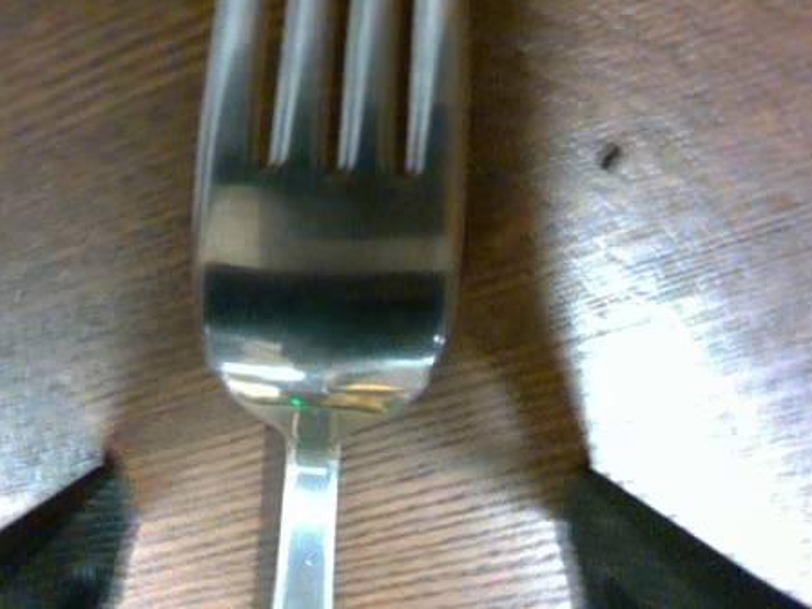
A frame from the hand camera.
### how far to the fork from the fingertips
Answer in cm. A rough figure will do. Number only.
5

